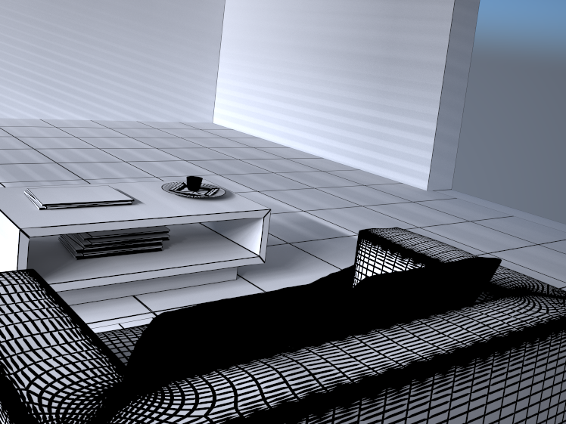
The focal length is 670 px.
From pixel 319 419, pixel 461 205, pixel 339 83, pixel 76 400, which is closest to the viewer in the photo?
pixel 76 400

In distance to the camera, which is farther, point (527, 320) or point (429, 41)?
point (429, 41)

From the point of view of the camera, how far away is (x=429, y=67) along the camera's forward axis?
610 cm

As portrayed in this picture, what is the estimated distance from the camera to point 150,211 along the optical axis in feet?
10.1

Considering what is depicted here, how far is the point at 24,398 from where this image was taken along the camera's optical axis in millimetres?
1228

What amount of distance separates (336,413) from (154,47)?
7647 millimetres

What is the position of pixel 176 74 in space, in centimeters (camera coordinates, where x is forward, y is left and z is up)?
(866, 140, 181)

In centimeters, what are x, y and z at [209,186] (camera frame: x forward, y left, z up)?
(358, 39, 14)

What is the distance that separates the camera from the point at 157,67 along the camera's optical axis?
27.8 feet

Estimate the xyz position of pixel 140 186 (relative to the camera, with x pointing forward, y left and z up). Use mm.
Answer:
(3508, 741, 137)

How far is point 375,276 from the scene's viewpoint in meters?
1.72

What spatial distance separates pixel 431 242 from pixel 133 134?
561 centimetres

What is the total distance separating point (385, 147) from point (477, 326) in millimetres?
4999

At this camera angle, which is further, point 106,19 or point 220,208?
point 106,19

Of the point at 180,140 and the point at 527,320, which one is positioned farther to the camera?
the point at 180,140

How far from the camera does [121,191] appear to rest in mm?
3357

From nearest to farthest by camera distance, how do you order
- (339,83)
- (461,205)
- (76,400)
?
(76,400)
(461,205)
(339,83)

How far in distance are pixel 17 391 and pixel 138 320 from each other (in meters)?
1.64

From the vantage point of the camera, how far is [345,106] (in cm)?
705

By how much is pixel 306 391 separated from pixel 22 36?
713 centimetres

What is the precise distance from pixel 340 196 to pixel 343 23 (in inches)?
93.3

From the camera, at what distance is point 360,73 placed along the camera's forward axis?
683 centimetres

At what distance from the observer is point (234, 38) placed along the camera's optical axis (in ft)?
28.4
